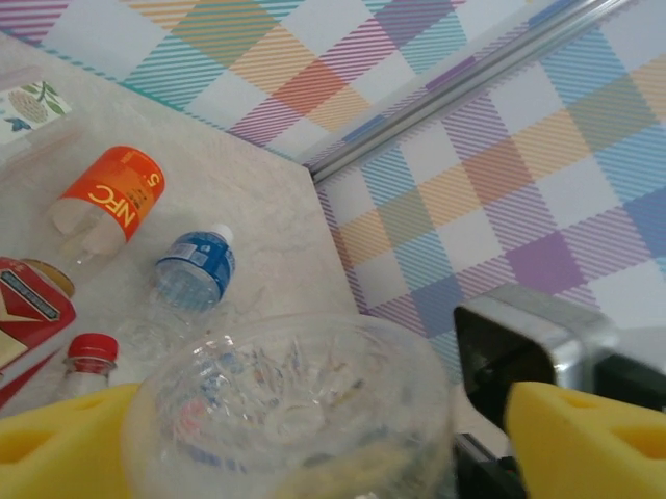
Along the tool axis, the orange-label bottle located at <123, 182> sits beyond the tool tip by 24.6 centimeters.
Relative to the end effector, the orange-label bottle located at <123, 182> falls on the left.
